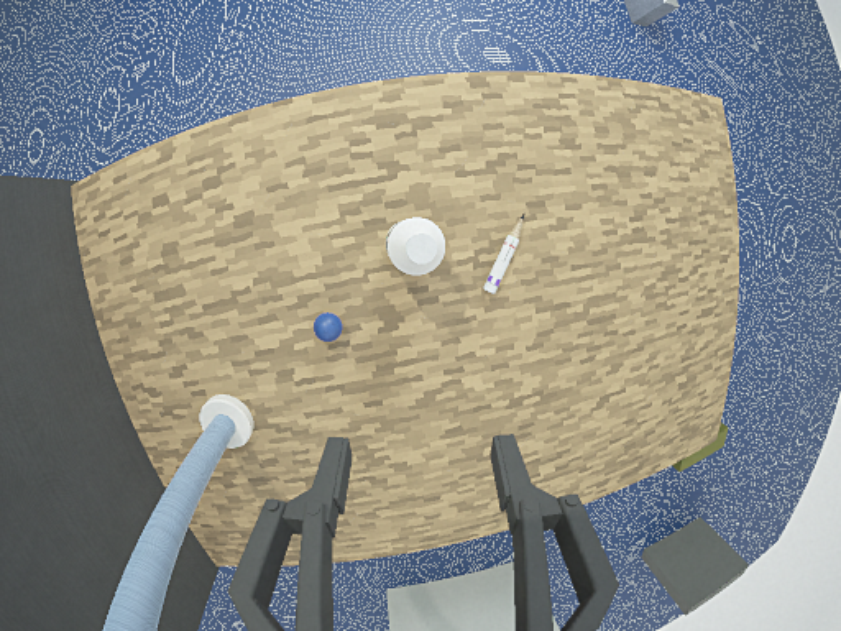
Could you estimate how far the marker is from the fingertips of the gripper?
About 39.0 centimeters.
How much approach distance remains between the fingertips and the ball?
About 29.9 centimeters.
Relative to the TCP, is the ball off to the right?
No.
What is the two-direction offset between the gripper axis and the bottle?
Left by 0.2 centimeters / up by 0.4 centimeters.
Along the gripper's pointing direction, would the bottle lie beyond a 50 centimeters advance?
No.
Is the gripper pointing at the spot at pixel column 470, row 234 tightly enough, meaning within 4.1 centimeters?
No.
